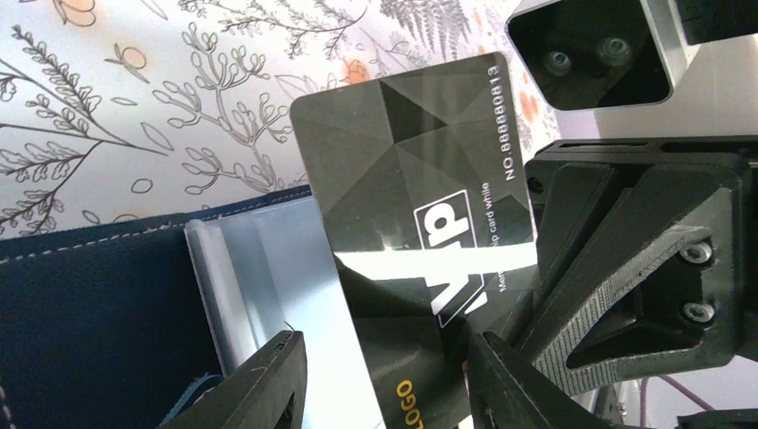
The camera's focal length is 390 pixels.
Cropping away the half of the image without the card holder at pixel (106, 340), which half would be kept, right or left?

Left.

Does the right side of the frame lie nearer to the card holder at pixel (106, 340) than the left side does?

No.

